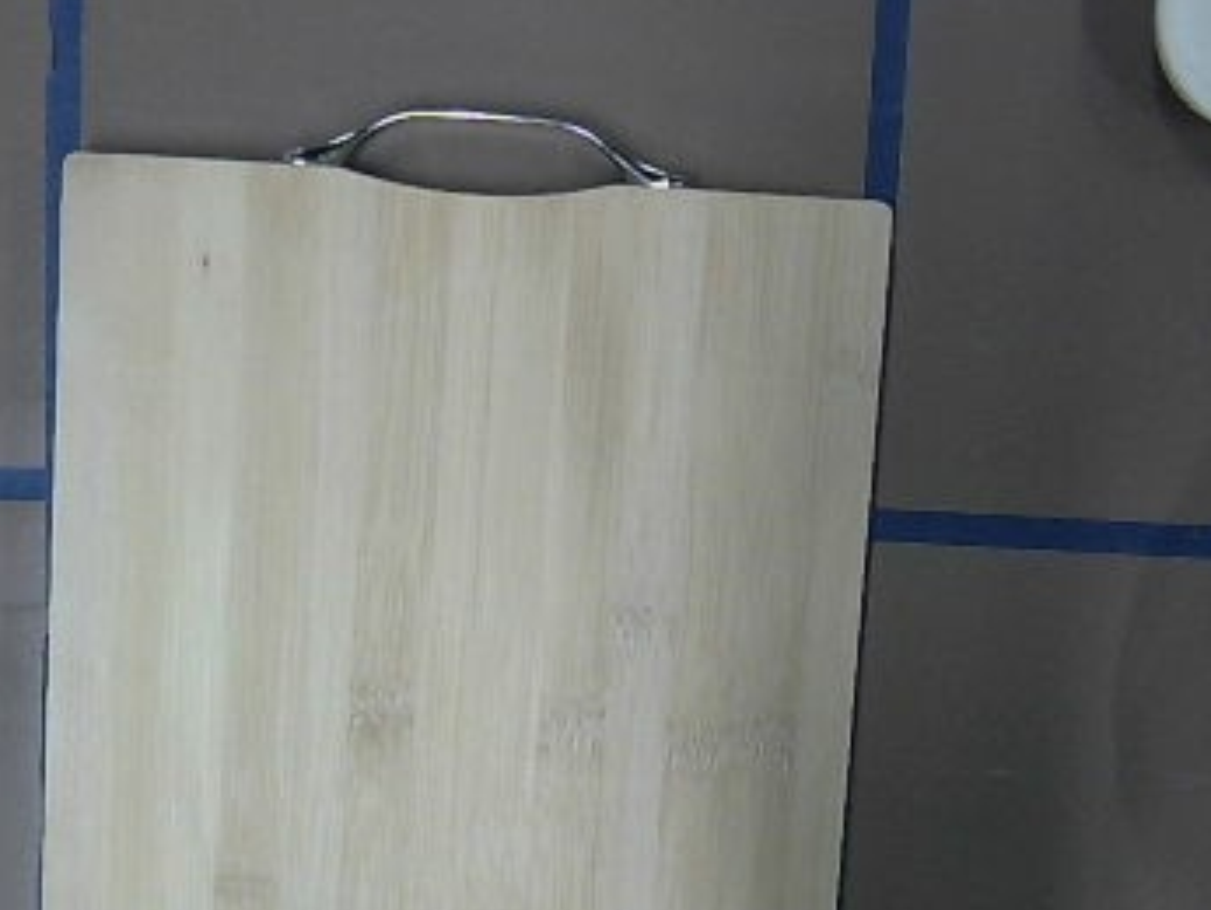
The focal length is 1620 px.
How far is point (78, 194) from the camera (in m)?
0.48
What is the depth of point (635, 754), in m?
0.49
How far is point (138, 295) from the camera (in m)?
0.48
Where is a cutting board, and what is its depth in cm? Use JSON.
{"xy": [456, 582], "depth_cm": 48.7}
